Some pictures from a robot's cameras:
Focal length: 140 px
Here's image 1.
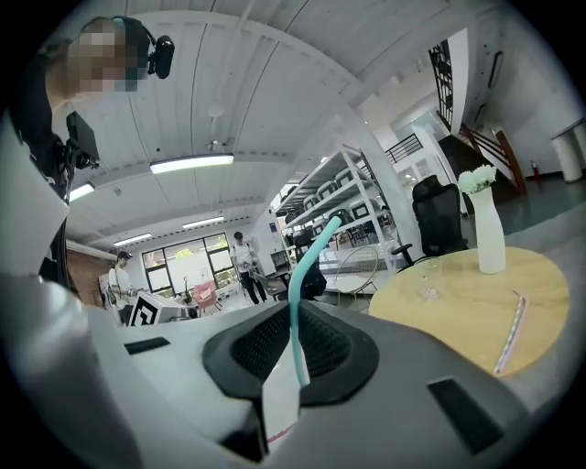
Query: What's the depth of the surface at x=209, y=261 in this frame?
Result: Looks like 4.60 meters.
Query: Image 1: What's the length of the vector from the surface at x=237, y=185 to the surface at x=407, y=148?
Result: Looks like 6.98 meters.
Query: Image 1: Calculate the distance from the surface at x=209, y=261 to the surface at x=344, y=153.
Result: Roughly 5.29 meters in a straight line.
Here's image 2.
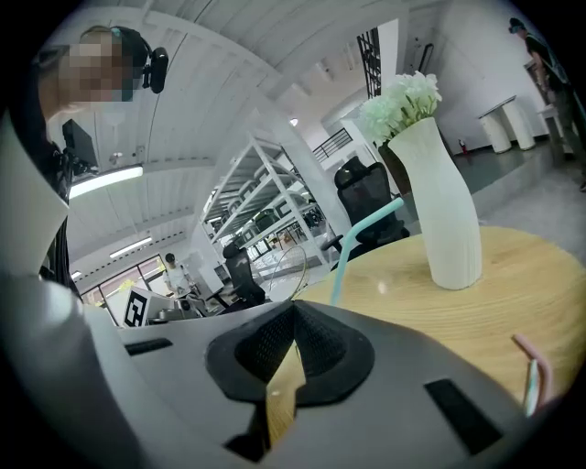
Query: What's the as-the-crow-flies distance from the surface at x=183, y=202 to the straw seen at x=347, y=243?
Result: Somewhere around 4.12 meters.
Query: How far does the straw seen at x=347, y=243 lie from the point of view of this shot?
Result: Estimated at 0.14 meters.
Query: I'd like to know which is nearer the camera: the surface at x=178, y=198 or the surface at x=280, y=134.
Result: The surface at x=280, y=134 is in front.
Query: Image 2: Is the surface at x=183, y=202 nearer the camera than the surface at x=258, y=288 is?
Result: nope
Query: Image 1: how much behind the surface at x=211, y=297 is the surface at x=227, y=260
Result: It's 1.48 meters farther away.
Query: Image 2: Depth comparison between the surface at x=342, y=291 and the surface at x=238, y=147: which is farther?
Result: Probably the surface at x=238, y=147.
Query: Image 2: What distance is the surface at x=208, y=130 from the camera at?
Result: I'd say 1.64 meters.
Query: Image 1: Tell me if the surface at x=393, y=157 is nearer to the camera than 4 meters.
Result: nope
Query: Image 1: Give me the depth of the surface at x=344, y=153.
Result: Looks like 1.35 meters.
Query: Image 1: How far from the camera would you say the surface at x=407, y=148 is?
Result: Maybe 4.46 meters.
